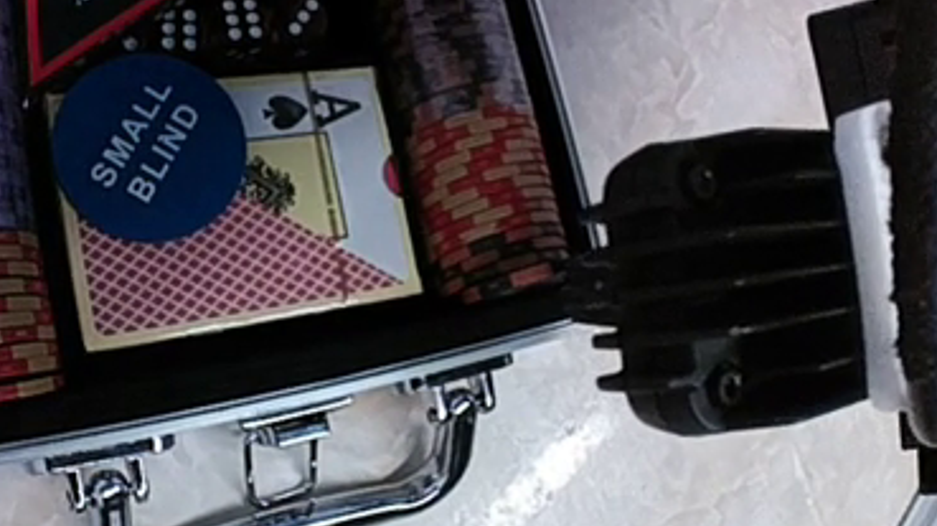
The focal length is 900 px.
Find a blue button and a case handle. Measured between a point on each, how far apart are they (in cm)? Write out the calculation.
Blue button: at (151, 148), depth ≈ 21.4 cm
Case handle: at (303, 517), depth ≈ 22.9 cm
Offset across the image ≈ 10.3 cm
Depth offset = 22.9 − 21.4 = 1.5 cm
Straight-line distance = √(offset across the image² + depth offset²) = √(10.3² + 1.5²) = 10.4 cm
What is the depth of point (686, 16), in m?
0.342
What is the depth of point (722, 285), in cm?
9.7
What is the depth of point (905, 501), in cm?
33.7
